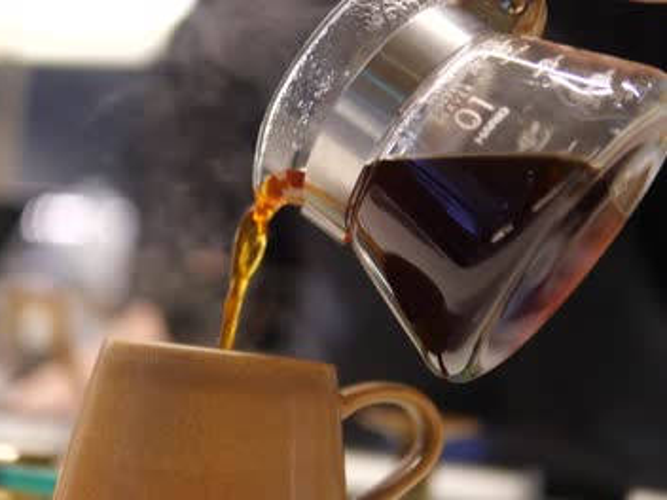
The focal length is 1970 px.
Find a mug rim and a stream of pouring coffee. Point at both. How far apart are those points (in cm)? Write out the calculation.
Mug rim: at (218, 355), depth ~ 64.0 cm
Stream of pouring coffee: at (254, 245), depth ~ 71.2 cm
Gap in the image plane ~ 3.8 cm
Depth gap = 71.2 - 64.0 = 7.2 cm
Total distance = sqrt(gap in the image plane**2 + depth gap**2) = sqrt(3.8**2 + 7.2**2) = 8.1 cm
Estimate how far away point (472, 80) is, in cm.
63.8
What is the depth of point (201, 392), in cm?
63.7
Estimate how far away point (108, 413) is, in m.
0.646
